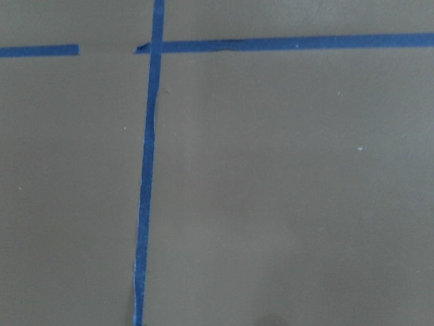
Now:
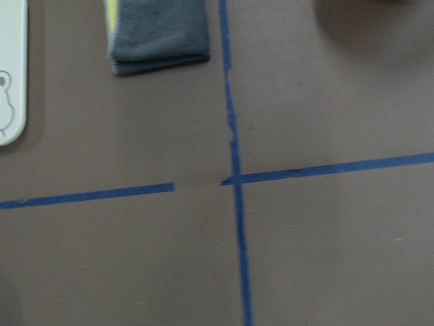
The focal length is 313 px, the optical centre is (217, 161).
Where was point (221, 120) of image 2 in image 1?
out of view
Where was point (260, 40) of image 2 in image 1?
out of view
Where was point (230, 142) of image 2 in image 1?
out of view
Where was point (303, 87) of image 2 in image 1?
out of view
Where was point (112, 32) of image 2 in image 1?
out of view
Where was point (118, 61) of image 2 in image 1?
out of view
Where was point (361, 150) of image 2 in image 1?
out of view
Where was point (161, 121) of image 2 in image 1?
out of view
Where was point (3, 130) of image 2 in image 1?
out of view
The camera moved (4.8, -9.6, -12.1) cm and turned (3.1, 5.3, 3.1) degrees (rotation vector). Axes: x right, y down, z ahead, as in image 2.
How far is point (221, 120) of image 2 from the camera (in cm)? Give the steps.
Same point in image 1: out of view, so can't triangulate
Depth by eye ≈ 37.3 cm
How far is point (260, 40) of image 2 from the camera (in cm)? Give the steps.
Same point in image 1: out of view, so can't triangulate
Depth by eye ≈ 37.7 cm
